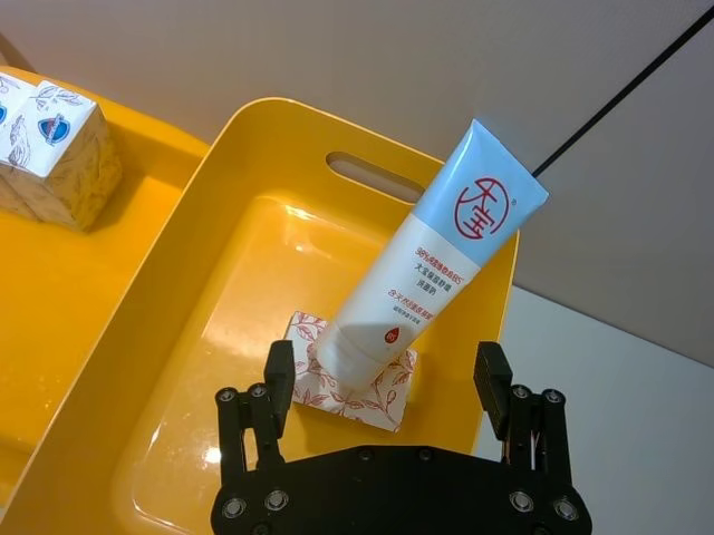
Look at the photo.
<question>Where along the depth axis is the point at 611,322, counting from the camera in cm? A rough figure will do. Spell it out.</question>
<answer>Forty-two centimetres.</answer>
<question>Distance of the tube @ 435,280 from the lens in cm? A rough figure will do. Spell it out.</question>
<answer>Twenty-three centimetres.</answer>
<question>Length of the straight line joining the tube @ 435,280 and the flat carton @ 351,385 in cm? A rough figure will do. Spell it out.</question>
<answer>Ten centimetres.</answer>
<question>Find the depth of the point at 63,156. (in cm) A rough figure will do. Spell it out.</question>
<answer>Twenty-six centimetres.</answer>
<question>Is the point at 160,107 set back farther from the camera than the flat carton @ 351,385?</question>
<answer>Yep.</answer>
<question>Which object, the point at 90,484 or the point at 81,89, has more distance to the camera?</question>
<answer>The point at 81,89.</answer>
